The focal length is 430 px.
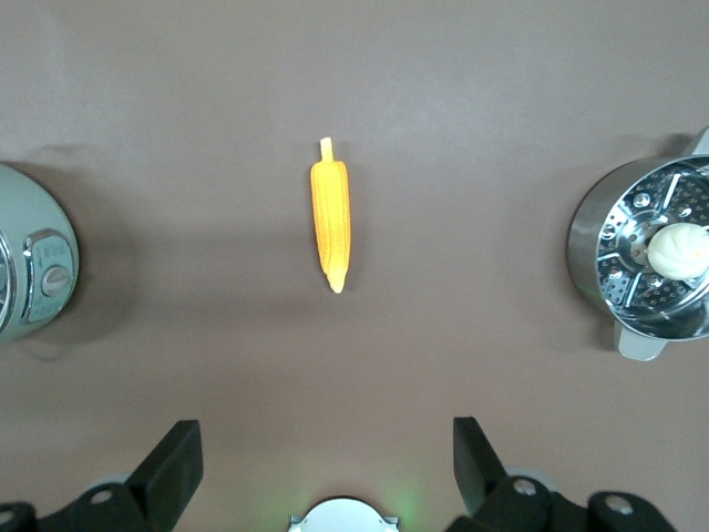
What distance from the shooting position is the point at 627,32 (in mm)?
540

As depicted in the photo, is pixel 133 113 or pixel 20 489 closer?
pixel 133 113

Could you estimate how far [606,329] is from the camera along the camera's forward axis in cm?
63.2

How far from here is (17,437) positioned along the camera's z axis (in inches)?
27.25

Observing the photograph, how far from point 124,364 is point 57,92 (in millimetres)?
397

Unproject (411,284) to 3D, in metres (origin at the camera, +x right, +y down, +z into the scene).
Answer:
(0.079, 0.024, 0.621)

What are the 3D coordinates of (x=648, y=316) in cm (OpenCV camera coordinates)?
(42.2, 7.0, 61.4)

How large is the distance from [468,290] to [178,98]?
1.572 ft

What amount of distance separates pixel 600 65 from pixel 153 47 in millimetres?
582

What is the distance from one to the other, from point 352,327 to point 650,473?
0.541 m

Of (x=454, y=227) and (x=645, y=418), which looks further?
(x=645, y=418)

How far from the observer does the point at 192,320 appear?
2.101ft

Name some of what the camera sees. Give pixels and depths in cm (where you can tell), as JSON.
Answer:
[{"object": "steel steamer pot", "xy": [598, 261]}, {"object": "white bun", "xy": [678, 249], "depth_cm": 56.3}]

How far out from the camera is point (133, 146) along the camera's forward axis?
584 millimetres

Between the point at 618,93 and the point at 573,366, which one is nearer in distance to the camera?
the point at 618,93

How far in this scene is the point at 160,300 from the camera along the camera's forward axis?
63.4 cm

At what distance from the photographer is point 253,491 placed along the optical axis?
70.7 cm

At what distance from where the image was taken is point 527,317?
630 millimetres
